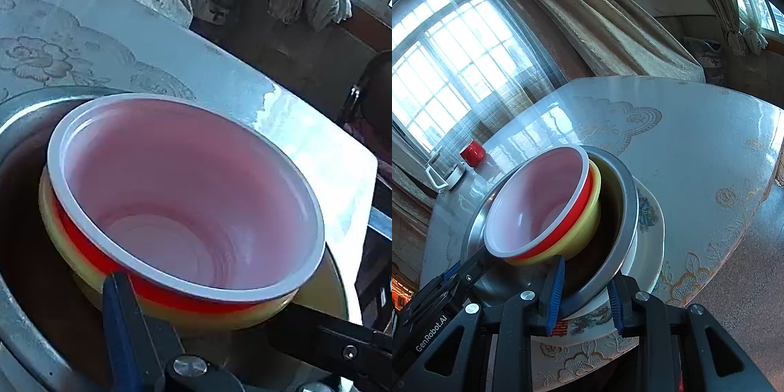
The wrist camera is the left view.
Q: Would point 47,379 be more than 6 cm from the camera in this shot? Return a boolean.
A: true
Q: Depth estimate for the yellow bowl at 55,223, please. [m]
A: I'd say 0.131 m.
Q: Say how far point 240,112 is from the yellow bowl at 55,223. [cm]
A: Around 37.5 cm, point to point.
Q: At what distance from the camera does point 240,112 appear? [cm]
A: Somewhere near 47.8 cm.
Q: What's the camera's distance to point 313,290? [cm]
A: 19.4 cm from the camera.
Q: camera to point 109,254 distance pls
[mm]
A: 123 mm, roughly.
